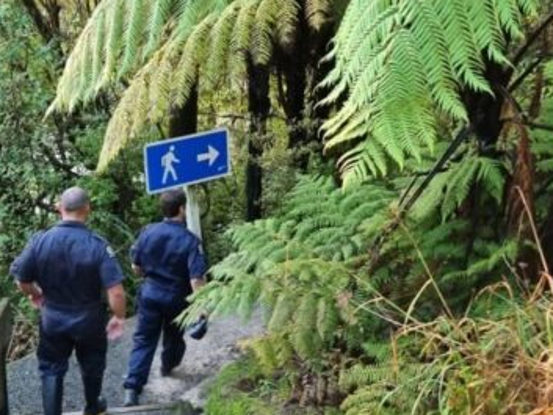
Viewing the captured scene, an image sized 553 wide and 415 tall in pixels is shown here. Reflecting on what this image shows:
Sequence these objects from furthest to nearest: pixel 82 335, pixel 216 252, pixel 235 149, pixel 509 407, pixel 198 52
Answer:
pixel 216 252 → pixel 235 149 → pixel 82 335 → pixel 198 52 → pixel 509 407

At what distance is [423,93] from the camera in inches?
99.8

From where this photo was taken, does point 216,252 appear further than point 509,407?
Yes

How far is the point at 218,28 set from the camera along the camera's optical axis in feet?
11.8

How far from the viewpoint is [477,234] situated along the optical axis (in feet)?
12.4

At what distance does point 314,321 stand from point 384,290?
364 mm

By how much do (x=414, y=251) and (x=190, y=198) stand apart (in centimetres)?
278

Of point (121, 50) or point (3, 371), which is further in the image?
point (3, 371)

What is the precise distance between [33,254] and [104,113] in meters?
4.87

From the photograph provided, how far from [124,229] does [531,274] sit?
7.09 metres

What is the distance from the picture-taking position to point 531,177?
10.2 ft

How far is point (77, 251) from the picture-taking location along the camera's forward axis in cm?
500

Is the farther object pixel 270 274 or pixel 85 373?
pixel 85 373

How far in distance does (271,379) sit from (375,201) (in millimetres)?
1196

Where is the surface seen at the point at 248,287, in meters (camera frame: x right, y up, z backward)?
(-0.13, -0.37, -3.77)

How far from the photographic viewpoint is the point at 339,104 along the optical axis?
258 inches

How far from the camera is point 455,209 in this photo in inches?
151

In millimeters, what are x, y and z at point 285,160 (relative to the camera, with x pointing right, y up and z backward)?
(84, 424, -7230)

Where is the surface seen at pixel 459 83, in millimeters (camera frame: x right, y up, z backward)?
(678, 459, -2973)

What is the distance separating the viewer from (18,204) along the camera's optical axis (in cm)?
945

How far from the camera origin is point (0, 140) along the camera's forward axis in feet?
30.1

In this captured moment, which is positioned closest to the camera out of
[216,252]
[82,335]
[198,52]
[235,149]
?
[198,52]

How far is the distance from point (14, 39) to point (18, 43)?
8cm
